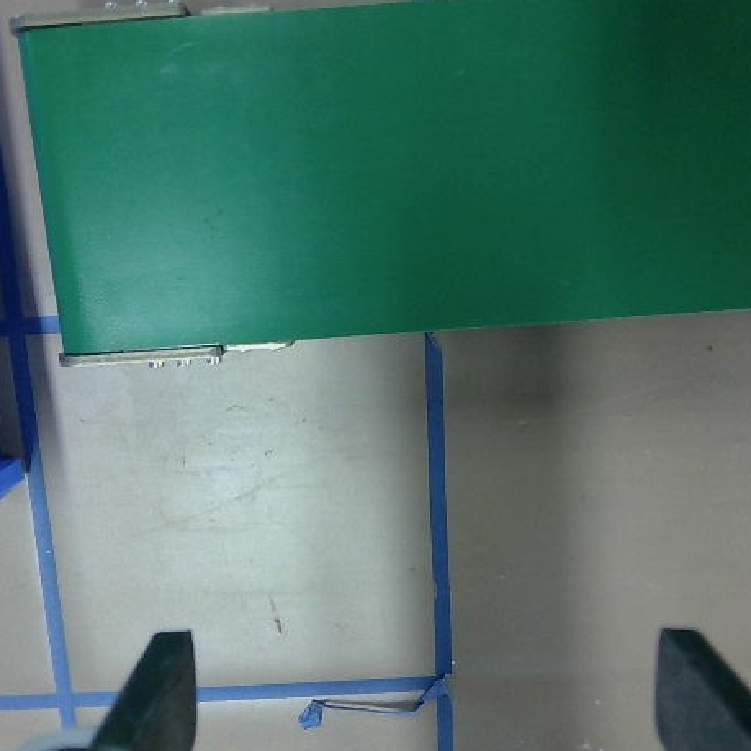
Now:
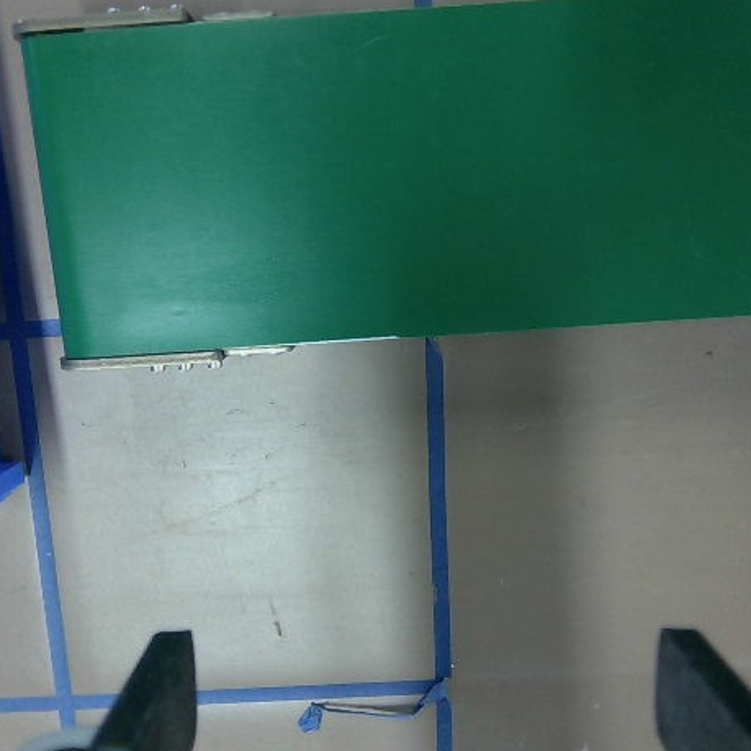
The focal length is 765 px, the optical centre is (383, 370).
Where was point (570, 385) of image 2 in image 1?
[570, 380]
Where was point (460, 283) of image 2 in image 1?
[460, 278]
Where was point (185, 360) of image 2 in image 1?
[184, 356]
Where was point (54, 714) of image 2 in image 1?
[55, 712]
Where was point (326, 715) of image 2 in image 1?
[327, 712]
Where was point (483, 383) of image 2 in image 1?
[483, 379]
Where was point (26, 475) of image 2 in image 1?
[26, 472]
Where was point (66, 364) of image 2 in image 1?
[64, 360]
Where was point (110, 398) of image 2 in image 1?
[109, 395]
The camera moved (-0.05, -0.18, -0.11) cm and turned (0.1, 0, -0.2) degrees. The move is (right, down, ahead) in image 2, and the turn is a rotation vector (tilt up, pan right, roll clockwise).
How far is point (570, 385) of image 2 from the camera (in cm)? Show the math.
Same point in image 1: (570, 380)
Lens distortion: small
Corrected for the turn = (570, 380) rotated by (-0.1, 0, 0.2) degrees = (570, 382)
Disparity in y = 382 - 385 = -3 px, too small to triangulate
Depth by eye ≈ 45.4 cm
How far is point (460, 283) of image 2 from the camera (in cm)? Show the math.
Same point in image 1: (460, 278)
Lens distortion: small
Corrected for the turn = (460, 278) rotated by (-0.1, 0, 0.2) degrees = (460, 280)
Disparity in y = 280 - 283 = -3 px, too small to triangulate
Depth by eye ≈ 37.5 cm
